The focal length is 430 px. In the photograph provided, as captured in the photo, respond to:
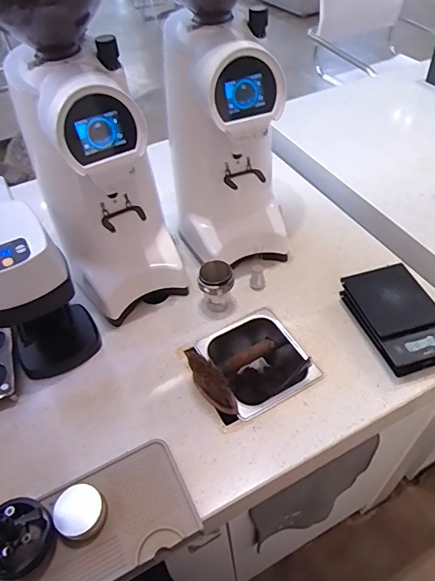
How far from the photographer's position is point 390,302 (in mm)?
701

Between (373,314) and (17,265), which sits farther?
(373,314)

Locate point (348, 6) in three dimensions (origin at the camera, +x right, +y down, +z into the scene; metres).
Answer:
(0.533, -1.160, 1.740)

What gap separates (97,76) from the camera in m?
0.580

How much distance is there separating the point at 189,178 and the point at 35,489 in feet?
1.881

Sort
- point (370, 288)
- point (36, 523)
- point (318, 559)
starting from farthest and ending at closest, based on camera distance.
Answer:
point (318, 559) > point (370, 288) > point (36, 523)

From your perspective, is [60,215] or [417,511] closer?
[60,215]

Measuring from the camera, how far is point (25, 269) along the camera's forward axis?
1.883 ft

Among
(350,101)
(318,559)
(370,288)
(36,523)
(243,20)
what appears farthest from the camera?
(350,101)

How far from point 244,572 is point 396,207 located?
97.0cm

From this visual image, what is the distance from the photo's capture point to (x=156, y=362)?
727mm

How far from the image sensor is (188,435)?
0.645 m

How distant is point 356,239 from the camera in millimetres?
892

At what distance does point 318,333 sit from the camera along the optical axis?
2.476 feet

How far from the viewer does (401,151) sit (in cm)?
112.9

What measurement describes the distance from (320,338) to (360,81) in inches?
43.01

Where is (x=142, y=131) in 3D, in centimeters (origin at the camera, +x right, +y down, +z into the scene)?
(-10.5, -22.2, 59.6)

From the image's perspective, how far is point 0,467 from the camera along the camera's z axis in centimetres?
62.4

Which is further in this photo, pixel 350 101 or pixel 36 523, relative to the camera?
pixel 350 101

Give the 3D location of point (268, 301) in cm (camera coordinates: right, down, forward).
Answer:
(9.6, 2.1, 80.6)

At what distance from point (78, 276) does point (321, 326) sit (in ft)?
1.546

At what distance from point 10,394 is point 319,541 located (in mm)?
957

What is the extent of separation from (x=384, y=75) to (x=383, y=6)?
1.942ft
